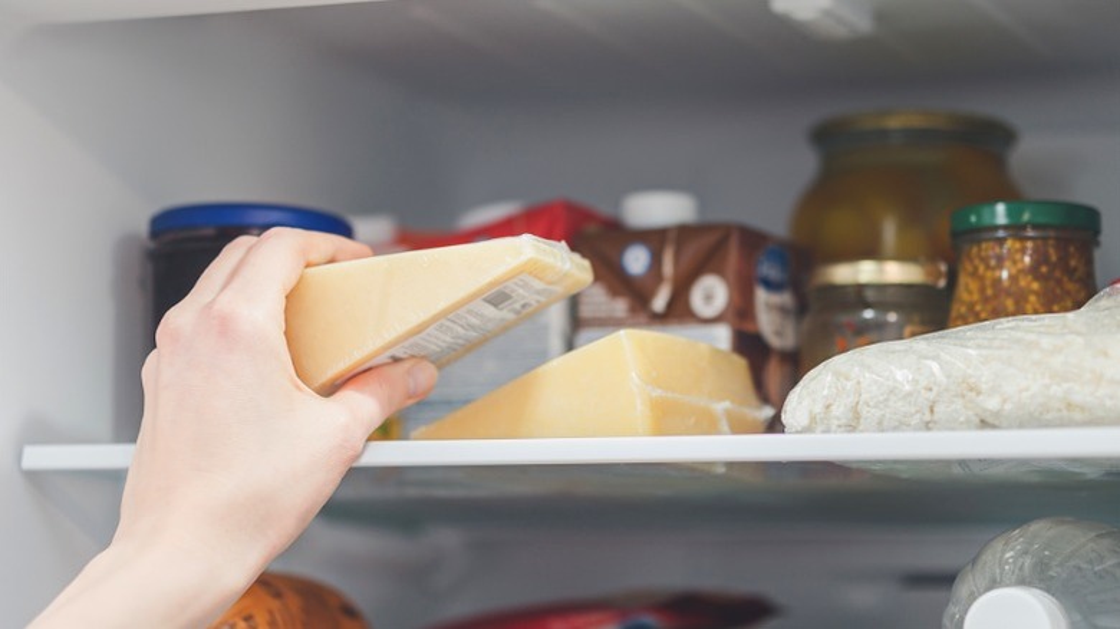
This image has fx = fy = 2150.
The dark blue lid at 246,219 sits 96.4 centimeters from the camera.
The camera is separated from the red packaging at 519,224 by 105.8 centimeters.
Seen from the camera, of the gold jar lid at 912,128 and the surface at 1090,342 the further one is the gold jar lid at 912,128.
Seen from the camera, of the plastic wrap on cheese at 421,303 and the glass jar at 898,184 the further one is the glass jar.
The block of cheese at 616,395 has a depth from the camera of 88.8 centimeters.
